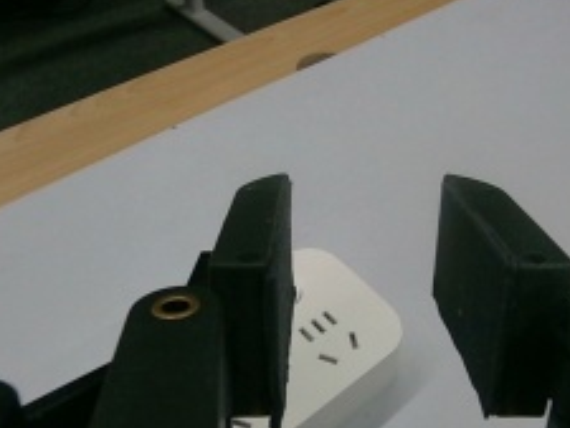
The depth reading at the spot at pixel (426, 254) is 0.29 metres.
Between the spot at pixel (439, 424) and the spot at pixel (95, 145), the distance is 0.29 metres.
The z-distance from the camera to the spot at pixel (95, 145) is 0.39 metres.
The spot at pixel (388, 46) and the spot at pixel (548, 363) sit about 0.40 metres from each other.
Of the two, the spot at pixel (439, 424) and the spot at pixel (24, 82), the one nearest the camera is the spot at pixel (439, 424).
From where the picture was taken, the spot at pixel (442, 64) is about 0.42 metres away.
